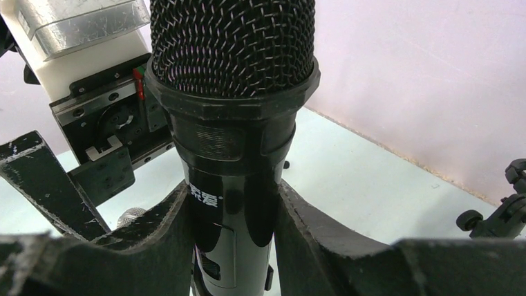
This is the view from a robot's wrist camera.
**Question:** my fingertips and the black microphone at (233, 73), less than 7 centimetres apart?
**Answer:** no

